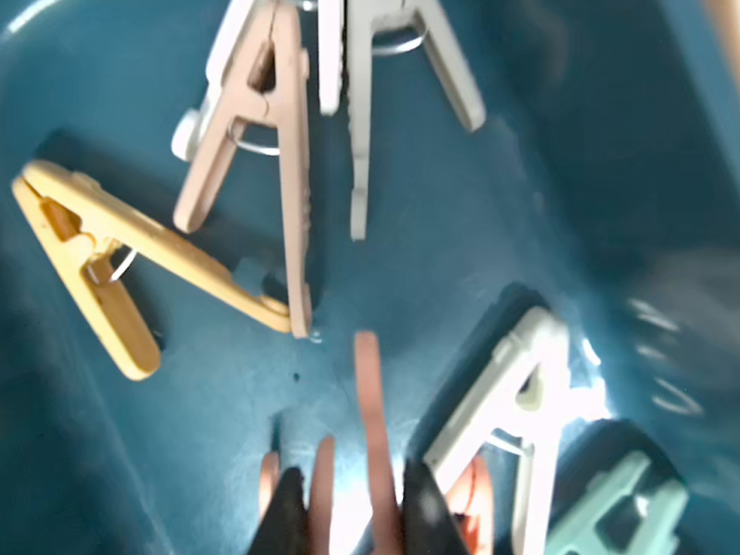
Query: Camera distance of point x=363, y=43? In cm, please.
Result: ~11.5 cm
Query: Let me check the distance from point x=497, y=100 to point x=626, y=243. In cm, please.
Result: ~4.4 cm
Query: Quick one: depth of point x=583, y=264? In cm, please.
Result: ~13.0 cm
